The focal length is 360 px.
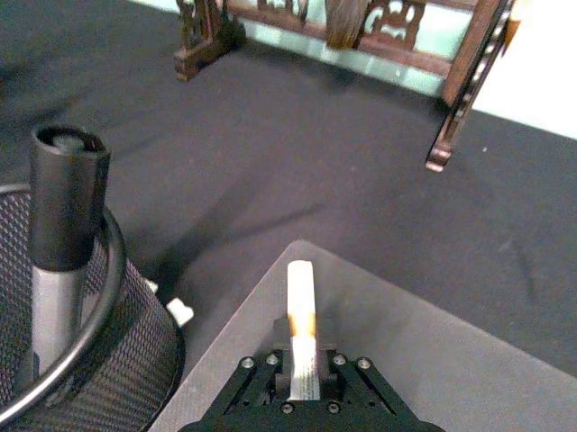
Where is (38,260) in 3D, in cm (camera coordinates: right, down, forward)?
(-8.1, 1.4, 11.5)

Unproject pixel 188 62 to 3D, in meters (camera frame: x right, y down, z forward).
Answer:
(-0.094, -0.148, 0.339)

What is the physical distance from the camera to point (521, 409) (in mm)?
171

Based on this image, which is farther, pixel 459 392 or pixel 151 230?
pixel 151 230

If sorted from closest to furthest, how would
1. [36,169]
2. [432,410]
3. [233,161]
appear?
1. [36,169]
2. [432,410]
3. [233,161]

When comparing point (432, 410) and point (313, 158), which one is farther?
point (313, 158)

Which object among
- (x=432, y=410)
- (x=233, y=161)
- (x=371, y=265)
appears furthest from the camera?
(x=233, y=161)

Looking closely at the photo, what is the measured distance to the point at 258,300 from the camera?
20.7 centimetres

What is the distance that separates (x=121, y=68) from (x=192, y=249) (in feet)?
0.80

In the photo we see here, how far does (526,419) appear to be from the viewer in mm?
168

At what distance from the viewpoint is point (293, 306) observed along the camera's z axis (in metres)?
0.16

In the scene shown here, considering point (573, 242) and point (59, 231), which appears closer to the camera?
point (59, 231)

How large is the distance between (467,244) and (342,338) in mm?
108

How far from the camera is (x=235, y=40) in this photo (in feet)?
1.25

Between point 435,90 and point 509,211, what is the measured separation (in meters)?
0.14

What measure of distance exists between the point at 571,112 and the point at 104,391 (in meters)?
0.37

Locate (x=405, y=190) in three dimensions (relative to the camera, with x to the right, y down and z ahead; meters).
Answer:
(0.087, -0.019, 0.260)

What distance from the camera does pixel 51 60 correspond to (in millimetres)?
371

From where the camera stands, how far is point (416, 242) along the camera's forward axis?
0.23 metres

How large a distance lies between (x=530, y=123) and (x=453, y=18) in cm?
11.4

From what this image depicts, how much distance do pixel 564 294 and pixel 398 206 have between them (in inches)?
4.34

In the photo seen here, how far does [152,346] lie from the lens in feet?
0.51

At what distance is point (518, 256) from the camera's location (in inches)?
8.87
